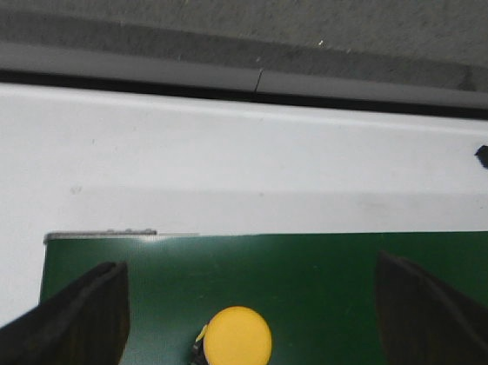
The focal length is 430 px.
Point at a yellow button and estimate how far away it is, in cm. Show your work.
Pixel: (237, 336)
Endpoints: (203, 344), (271, 344)
Size in the image = 271 - 203 = 68 px
Physical size ≈ 3.8 cm
Distance from the camera = focal length · physical size / size in the image = 430 · 3.8 / 68 = 24.0 cm
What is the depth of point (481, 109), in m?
0.562
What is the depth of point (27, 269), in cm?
35.7
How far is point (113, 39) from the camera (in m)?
0.395
